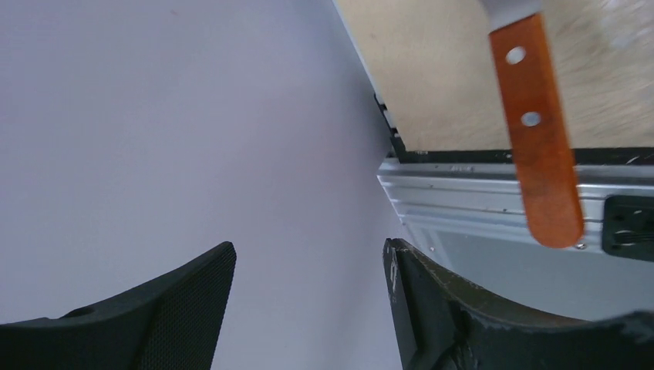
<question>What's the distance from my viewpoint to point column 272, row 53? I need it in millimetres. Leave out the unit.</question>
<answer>233</answer>
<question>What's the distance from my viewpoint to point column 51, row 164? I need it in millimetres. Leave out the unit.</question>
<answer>147</answer>
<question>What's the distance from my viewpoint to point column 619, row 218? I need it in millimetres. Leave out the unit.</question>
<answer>253</answer>
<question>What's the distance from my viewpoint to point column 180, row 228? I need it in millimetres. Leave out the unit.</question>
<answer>194</answer>
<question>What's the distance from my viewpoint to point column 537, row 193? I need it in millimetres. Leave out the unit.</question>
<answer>166</answer>
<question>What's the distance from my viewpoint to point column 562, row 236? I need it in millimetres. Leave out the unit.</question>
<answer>166</answer>
